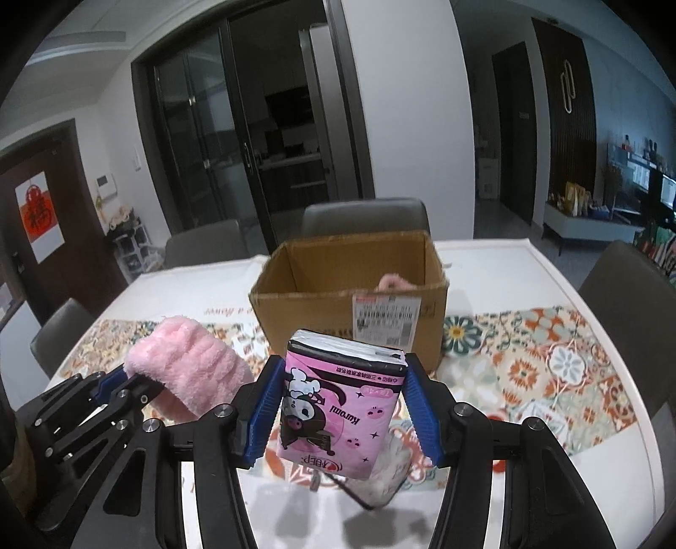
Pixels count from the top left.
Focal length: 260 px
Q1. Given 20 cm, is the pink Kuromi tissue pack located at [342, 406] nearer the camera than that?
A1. Yes

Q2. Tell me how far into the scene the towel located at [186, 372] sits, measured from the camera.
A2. 11.2 cm

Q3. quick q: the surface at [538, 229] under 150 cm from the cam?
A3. No

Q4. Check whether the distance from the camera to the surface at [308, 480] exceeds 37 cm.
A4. No

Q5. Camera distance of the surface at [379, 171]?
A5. 129.7 cm

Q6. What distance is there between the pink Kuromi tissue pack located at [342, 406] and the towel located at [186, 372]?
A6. 8.1 cm

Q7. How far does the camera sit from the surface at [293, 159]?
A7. 302.2 cm

